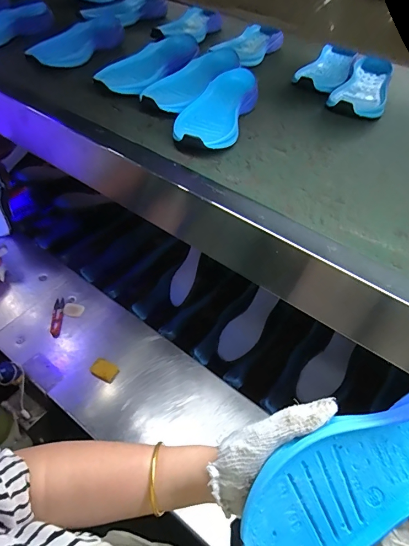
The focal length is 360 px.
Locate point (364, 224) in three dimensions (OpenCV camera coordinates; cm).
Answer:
(20.1, -6.1, 45.6)

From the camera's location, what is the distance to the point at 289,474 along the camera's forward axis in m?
0.288

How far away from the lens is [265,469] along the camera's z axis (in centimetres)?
29.0

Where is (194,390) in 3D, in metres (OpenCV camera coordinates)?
(-0.021, 0.237, 0.734)

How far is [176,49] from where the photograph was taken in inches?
29.12

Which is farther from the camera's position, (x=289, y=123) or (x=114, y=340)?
(x=114, y=340)

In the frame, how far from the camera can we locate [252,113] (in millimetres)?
642

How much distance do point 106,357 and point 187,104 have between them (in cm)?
52.8

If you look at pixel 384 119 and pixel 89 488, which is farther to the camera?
pixel 384 119

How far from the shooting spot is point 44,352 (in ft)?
2.561

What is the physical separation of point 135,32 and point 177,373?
911 millimetres

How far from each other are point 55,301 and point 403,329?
81.6cm

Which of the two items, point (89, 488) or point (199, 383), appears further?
point (199, 383)

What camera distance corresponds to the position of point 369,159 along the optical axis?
56.4cm

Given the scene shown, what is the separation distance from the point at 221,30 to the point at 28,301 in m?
0.874

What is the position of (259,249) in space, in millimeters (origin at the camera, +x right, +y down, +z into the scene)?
(145, -63, 950)

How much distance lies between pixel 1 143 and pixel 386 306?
146.7 centimetres

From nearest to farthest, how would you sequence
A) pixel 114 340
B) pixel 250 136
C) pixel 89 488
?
1. pixel 89 488
2. pixel 250 136
3. pixel 114 340

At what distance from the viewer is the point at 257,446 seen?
29.9cm

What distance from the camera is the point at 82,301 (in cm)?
88.4

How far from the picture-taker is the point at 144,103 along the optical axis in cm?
59.5

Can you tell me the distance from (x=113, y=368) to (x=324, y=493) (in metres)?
0.546

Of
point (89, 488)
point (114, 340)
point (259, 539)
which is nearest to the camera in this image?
point (259, 539)
